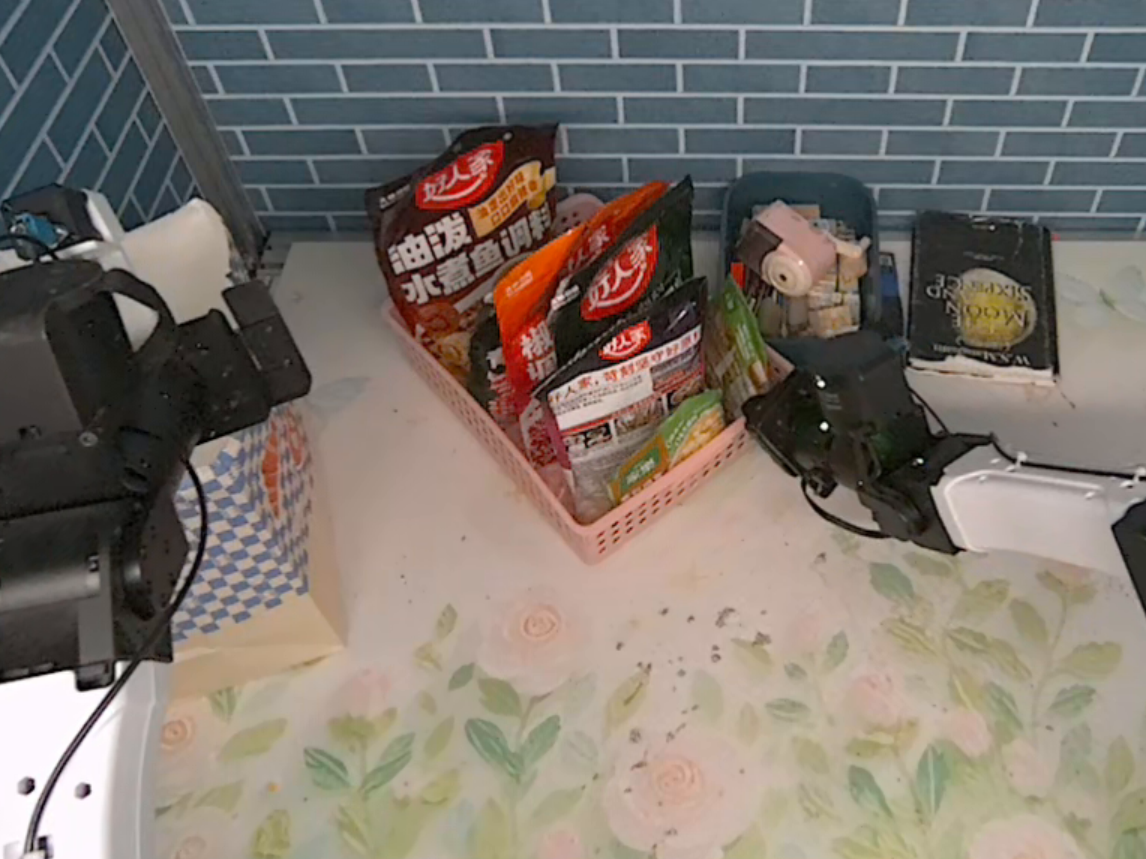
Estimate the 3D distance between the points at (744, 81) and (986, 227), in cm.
32.3
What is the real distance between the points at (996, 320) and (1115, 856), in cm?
51.8
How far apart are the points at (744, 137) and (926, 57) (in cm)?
21.0
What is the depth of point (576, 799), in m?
0.850
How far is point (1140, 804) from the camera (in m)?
0.853
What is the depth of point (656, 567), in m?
0.982
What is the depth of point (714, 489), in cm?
101.7
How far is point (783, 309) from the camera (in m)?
1.135
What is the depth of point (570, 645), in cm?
93.6
